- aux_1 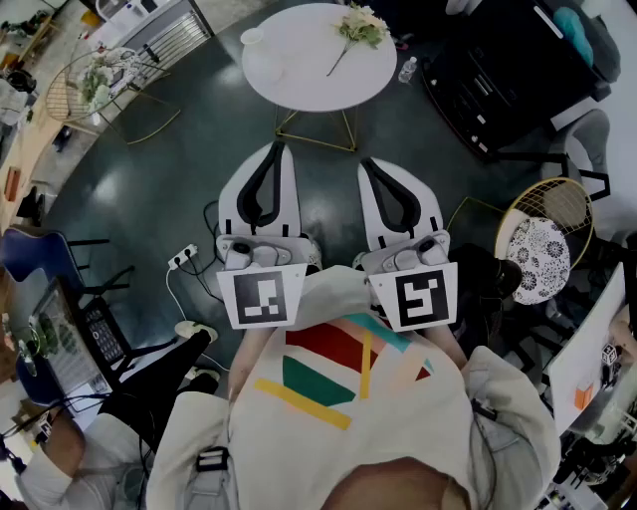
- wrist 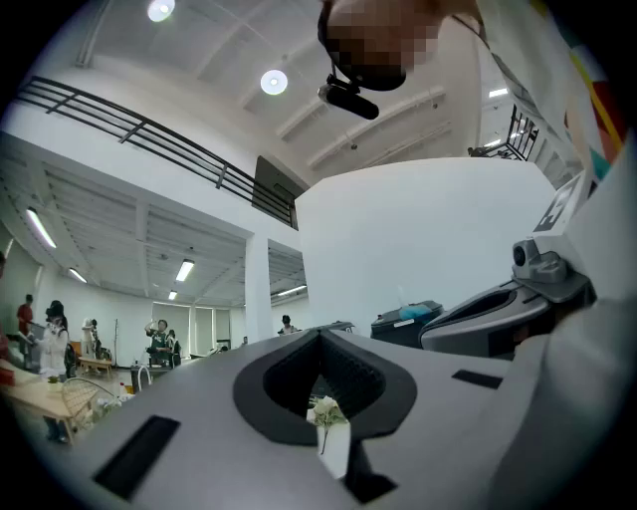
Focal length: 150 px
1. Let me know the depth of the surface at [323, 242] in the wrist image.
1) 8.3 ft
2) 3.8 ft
1)
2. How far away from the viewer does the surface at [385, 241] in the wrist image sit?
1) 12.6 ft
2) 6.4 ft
2)
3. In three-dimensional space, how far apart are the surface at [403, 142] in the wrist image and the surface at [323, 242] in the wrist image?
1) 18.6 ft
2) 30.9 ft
1)
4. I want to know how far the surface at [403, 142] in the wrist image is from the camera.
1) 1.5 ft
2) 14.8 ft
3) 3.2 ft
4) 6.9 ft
2)
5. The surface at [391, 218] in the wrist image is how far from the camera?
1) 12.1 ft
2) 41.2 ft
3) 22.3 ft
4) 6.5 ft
4)
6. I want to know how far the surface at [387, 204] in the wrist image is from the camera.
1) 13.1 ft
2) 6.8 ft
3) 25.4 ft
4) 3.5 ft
2)
